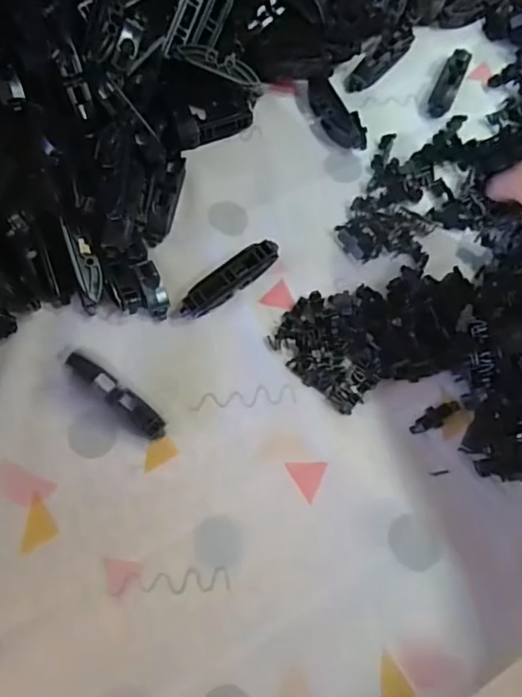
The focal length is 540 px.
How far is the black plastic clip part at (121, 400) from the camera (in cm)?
35.2
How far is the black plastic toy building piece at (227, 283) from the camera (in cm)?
38.2
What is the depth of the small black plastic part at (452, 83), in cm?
45.9
